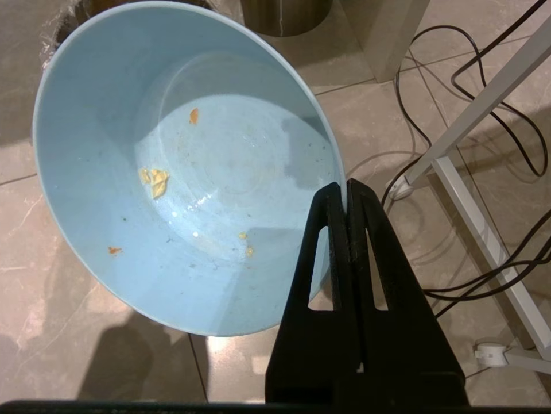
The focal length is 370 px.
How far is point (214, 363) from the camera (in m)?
0.619
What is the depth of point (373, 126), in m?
0.770
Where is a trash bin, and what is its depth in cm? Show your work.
Pixel: (278, 18)
Endpoints: (244, 18), (324, 18)
Span in the image = 324 - 244 = 80 px
Real span ~ 17.4 cm
Depth = focal length * real span / span in the image = 370 * 17.4 / 80 = 80.5 cm
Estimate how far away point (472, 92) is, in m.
0.811
